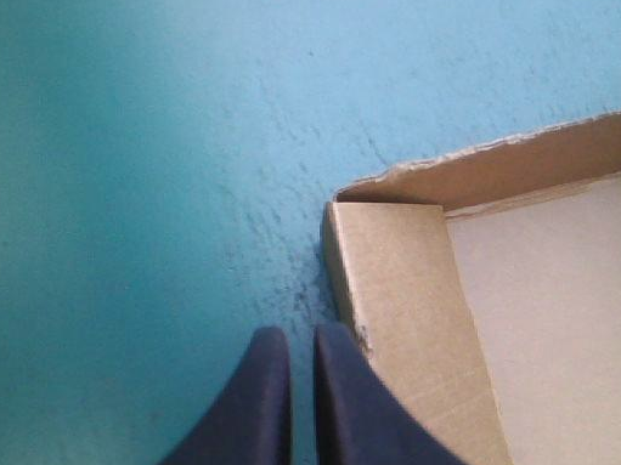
(1) does the point at 240,423 sit further than 100 mm away from the lens
Solution: no
(2) Quick one: depth of the point at 207,330?
Solution: 362 mm
(3) How far does the camera sit from the point at 123,323?
Solution: 362 mm
(4) Is it more than 200 mm from the camera to the point at 41,90?
Solution: yes
(5) What is the depth value of the point at 159,260?
Solution: 369 mm
